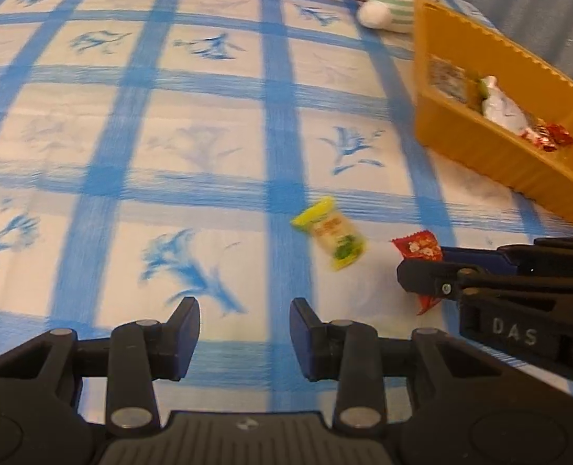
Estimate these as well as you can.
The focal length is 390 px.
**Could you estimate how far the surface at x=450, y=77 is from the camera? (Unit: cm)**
About 35.3 centimetres from the camera.

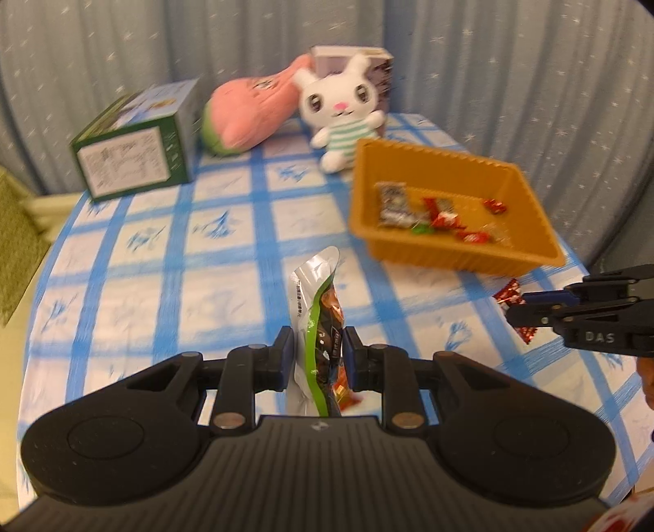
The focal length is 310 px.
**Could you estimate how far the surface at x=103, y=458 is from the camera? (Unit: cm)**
About 3.9 centimetres from the camera.

